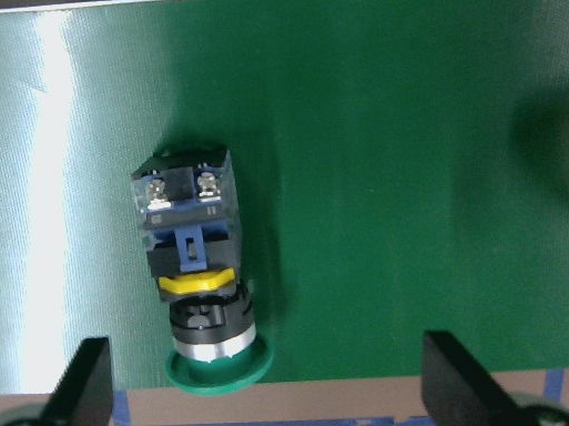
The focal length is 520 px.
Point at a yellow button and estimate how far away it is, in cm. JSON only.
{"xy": [184, 284], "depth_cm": 16.3}
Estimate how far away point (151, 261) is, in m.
0.162
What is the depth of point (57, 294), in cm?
19.8
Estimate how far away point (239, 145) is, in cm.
18.2
